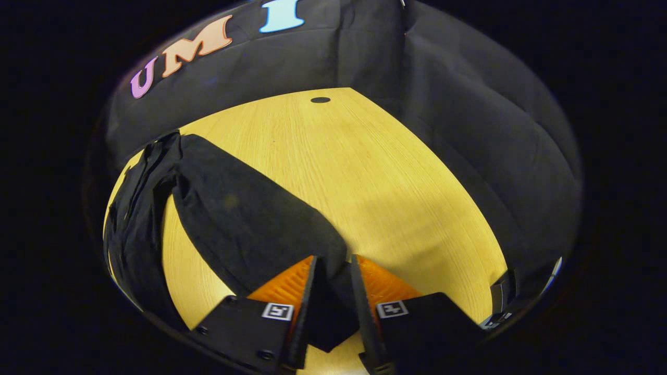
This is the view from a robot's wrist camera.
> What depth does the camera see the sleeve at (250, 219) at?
172 mm
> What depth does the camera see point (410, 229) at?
166 mm
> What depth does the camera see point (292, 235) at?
164 mm
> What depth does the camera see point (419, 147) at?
248 mm
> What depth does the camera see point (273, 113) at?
349 mm
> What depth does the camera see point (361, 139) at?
261 mm
